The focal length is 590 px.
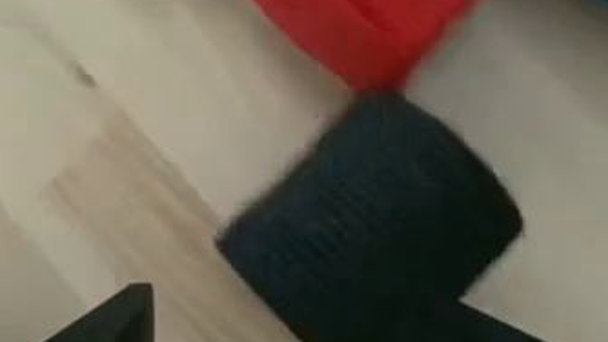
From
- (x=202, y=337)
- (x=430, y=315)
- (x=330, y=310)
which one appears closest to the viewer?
(x=430, y=315)

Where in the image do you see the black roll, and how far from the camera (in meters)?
(366, 241), 0.126 meters

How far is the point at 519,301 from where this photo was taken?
0.562ft

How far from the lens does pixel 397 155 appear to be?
129 mm

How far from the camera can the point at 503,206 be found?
0.128 meters

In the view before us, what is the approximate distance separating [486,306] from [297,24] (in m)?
0.095

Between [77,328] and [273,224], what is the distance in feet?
0.196

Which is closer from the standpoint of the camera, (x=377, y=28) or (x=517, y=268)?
(x=377, y=28)

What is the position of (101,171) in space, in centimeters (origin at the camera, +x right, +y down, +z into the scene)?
(-6.2, 0.0, 17.3)

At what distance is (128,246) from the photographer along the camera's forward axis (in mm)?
171

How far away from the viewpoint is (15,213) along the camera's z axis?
0.561 feet

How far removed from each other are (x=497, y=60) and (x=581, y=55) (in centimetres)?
2.3

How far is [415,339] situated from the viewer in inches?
3.98

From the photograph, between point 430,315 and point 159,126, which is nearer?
point 430,315

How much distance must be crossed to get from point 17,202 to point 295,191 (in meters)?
0.094

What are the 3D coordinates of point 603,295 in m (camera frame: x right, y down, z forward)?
(0.082, 0.035, 0.172)

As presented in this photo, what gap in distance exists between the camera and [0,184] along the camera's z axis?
0.172 m

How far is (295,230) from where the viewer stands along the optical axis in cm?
13.0
